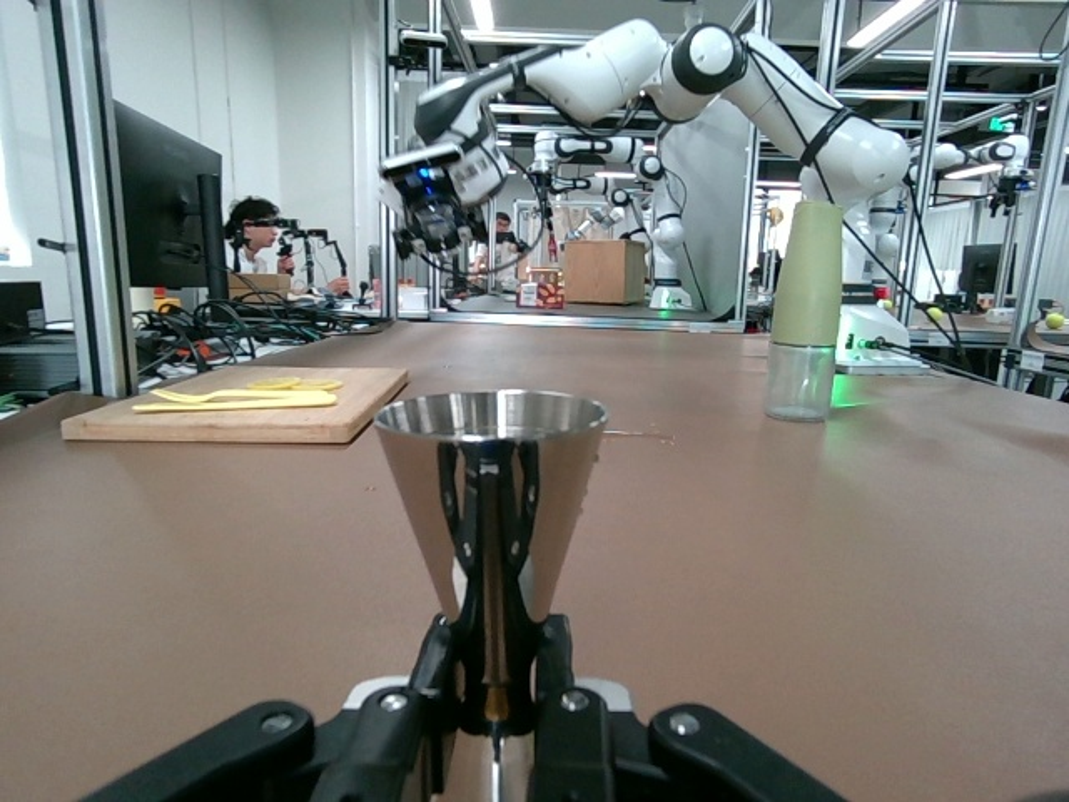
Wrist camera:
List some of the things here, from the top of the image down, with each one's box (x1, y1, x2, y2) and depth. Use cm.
1. black computer monitor: [114, 102, 227, 297]; 126.8 cm
2. brown cardboard box: [565, 239, 646, 306]; 332.4 cm
3. black computer monitor: [0, 282, 45, 344]; 79.4 cm
4. wooden cutting board: [62, 366, 408, 443]; 69.2 cm
5. yellow plastic utensil: [132, 393, 337, 413]; 62.4 cm

